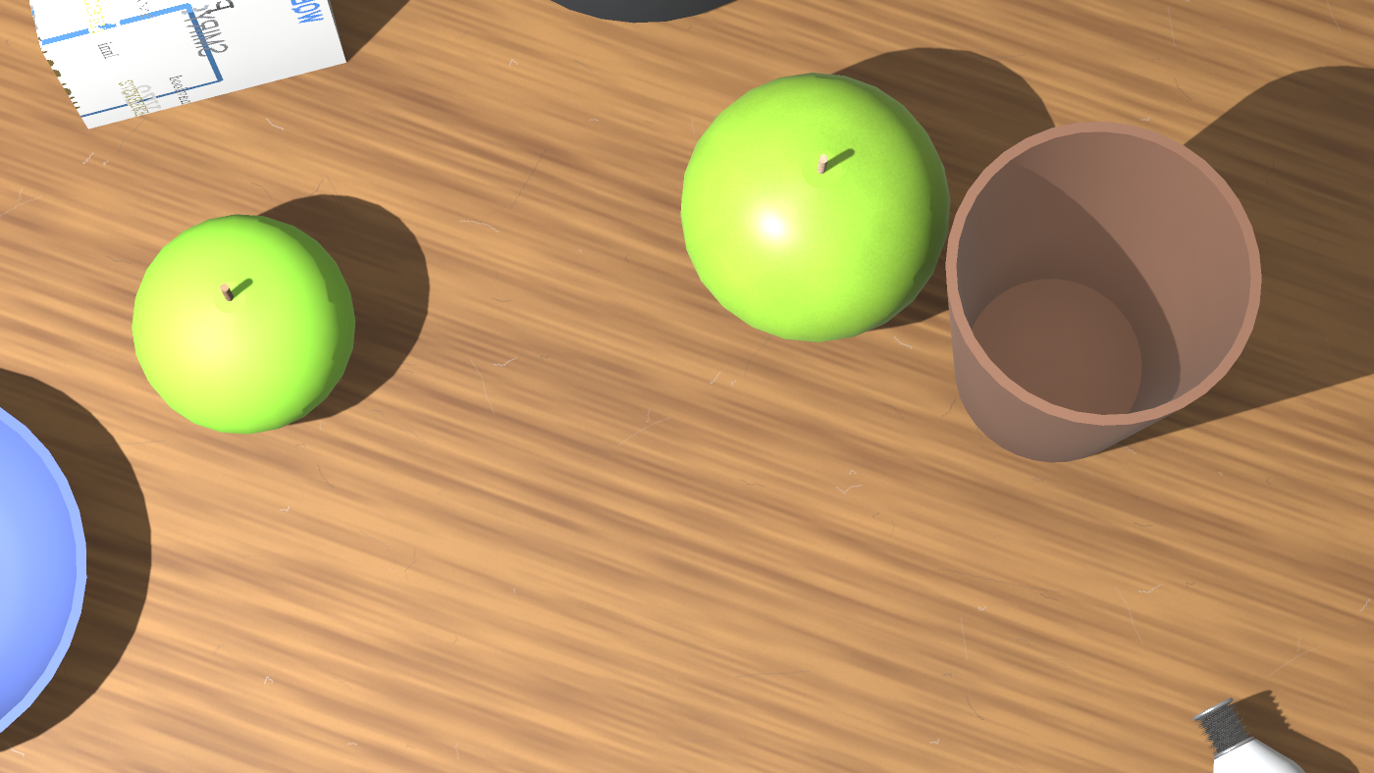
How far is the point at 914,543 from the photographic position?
0.880m

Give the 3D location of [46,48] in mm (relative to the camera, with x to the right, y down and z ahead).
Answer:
(-189, -100, 840)

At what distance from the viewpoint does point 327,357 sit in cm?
84.7

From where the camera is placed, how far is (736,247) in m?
0.837

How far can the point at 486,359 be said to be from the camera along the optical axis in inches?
35.16

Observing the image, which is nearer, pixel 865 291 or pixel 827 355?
pixel 865 291

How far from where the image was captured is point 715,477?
88.5 centimetres

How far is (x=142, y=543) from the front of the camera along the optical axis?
0.878 metres

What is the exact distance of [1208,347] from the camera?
0.816 metres

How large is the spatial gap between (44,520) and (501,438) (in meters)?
0.141

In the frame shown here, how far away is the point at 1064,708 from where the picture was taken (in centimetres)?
86.8

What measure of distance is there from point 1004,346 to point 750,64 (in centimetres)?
12.3

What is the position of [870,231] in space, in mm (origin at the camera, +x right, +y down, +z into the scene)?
(53, -45, 831)

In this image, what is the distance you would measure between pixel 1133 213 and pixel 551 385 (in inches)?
7.40

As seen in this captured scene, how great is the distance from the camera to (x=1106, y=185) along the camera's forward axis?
2.725ft

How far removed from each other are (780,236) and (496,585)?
5.62 inches

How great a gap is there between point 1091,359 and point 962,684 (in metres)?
0.110

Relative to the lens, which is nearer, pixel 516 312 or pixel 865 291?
pixel 865 291

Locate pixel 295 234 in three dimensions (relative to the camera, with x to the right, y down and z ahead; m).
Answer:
(-0.117, -0.045, 0.854)

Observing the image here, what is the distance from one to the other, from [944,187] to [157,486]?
0.849ft
